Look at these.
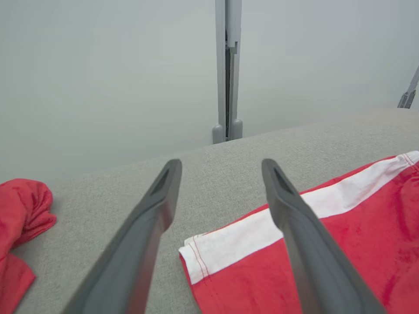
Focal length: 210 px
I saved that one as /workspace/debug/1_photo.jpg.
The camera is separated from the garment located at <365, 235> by 211 mm.
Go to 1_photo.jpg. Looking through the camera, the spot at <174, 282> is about 214 mm away.
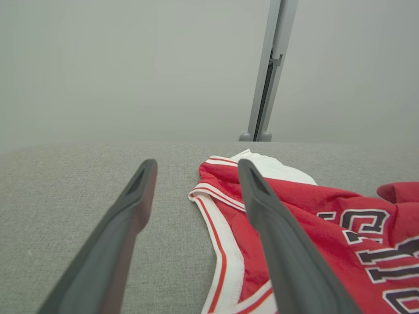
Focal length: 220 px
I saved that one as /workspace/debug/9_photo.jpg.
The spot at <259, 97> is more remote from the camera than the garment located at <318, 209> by 486 mm.
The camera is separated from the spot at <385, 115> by 812 mm.
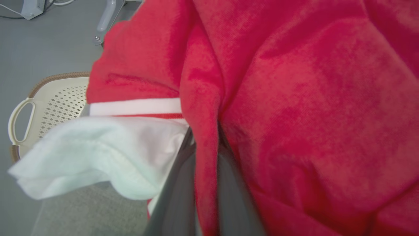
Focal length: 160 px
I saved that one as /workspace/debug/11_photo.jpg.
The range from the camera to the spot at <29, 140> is 370 mm.
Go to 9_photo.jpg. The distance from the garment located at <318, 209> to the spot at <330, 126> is 702 mm.
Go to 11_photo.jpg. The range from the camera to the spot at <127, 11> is 589 mm.
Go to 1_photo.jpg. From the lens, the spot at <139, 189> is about 332 mm away.
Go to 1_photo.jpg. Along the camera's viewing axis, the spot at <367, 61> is 810 mm out.
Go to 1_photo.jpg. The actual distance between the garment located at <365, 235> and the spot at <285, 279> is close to 105 mm.
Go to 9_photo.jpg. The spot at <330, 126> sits 814 mm from the camera.
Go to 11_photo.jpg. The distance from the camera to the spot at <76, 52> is 674 mm.
